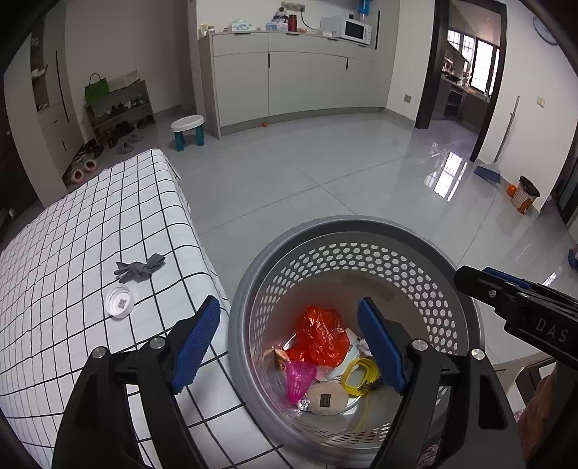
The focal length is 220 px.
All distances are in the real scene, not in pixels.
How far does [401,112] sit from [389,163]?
4.741 feet

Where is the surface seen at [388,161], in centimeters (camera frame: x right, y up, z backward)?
(67.2, 54.7, -132.8)

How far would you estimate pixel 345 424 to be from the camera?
279 millimetres

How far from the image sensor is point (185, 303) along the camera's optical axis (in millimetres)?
200

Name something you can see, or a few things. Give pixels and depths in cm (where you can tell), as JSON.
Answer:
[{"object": "pink shuttlecock", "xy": [299, 375], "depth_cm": 31.2}, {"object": "shoe rack", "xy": [119, 108]}, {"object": "red plastic bag", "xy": [321, 335], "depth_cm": 31.2}, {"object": "grey scrap", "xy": [139, 270], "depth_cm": 20.8}, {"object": "small bin", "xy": [525, 194]}, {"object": "white cap", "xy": [119, 305], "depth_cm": 19.1}]

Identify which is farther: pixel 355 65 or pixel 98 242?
pixel 355 65

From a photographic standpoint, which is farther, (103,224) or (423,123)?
(423,123)

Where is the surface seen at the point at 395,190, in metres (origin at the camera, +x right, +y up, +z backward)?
(0.585, 0.283, -1.100)

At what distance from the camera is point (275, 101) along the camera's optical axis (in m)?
1.515

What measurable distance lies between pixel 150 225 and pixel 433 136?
8.871ft

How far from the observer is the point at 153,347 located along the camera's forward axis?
0.063 meters

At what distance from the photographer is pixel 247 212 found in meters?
0.956

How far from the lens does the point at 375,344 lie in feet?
0.276

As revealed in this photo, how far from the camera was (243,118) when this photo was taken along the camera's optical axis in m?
1.489

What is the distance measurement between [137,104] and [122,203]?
2.547 m

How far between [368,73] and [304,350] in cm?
251.3

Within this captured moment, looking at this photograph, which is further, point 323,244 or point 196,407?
point 323,244

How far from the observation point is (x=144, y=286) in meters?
0.210
